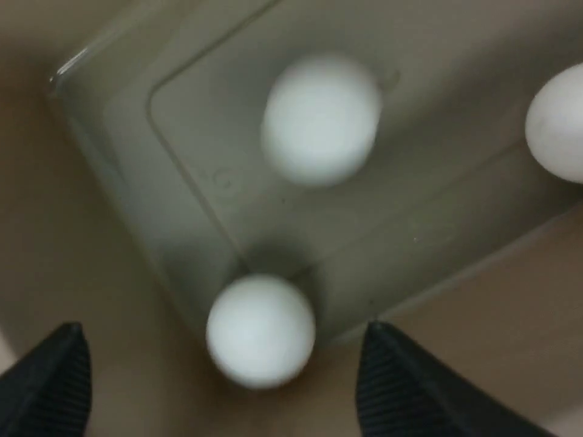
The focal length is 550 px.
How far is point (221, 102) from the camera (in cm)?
26.0
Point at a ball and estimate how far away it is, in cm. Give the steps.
Position in the image: (260, 329)
Opposite edges: (234, 381), (288, 281)
Size in the image = √((288 - 234)² + (381 - 281)²) = 114 px
Actual size ≈ 5.1 cm
Distance = focal length × actual size / size in the image = 550 × 5.1 / 114 = 24.6 cm
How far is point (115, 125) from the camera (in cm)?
26.1
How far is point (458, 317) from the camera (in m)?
0.223
